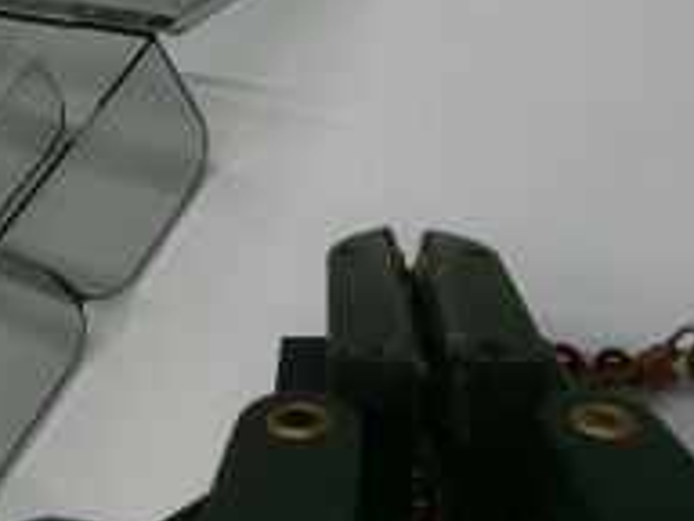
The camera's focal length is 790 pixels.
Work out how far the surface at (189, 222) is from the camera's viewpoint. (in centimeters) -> Estimated at 21.8 cm.
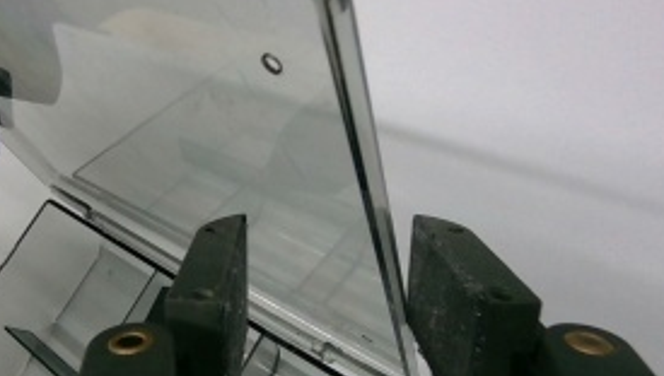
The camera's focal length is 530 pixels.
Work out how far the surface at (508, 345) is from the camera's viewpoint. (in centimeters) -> Estimated at 7.5 cm.
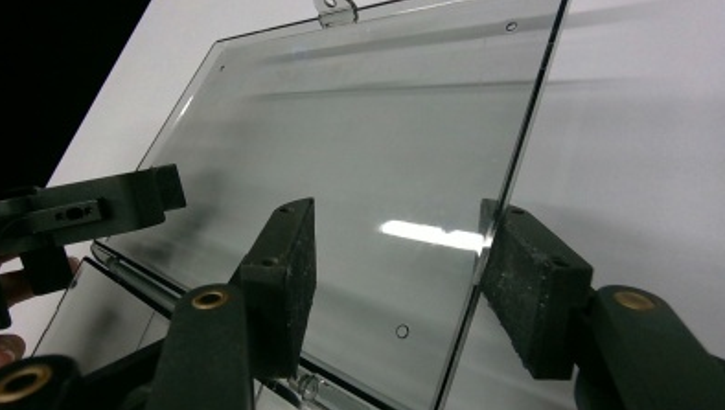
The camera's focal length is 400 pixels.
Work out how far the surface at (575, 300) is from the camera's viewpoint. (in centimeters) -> Estimated at 6.6 cm.
